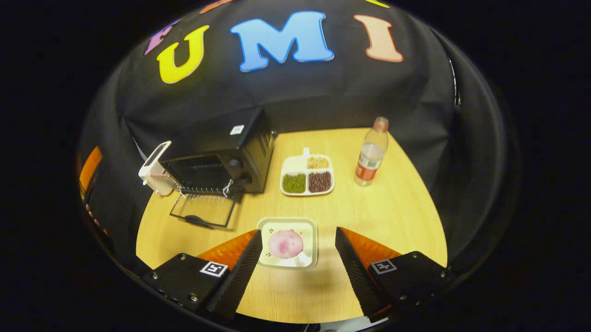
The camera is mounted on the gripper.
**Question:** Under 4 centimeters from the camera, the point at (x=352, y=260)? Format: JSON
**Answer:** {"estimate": false}

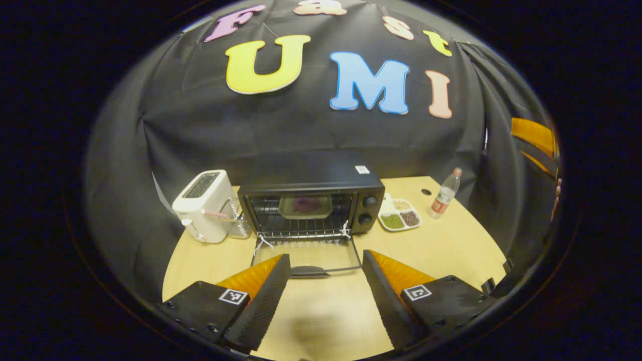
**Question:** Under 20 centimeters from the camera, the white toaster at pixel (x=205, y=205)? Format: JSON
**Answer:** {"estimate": false}

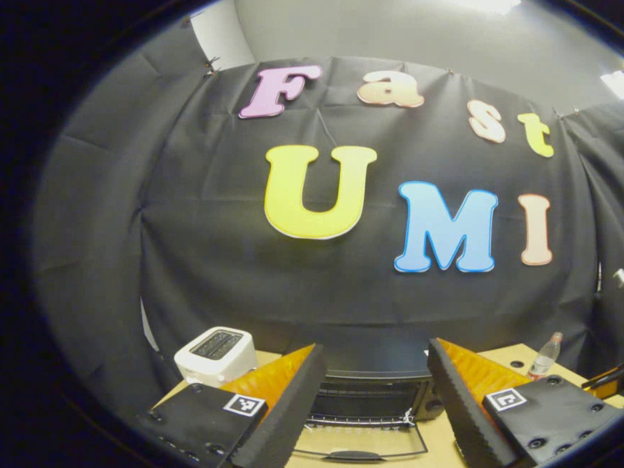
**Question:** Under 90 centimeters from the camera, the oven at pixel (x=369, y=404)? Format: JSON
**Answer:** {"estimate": true}

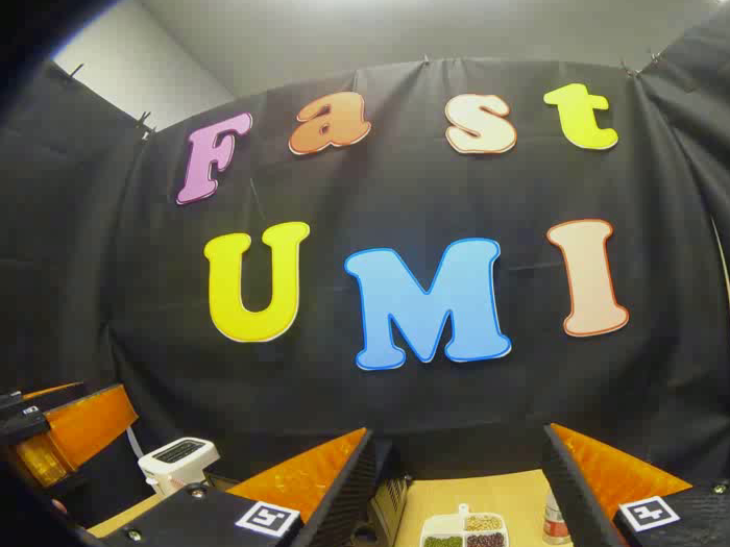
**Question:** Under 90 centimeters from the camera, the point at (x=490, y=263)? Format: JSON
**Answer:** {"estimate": true}

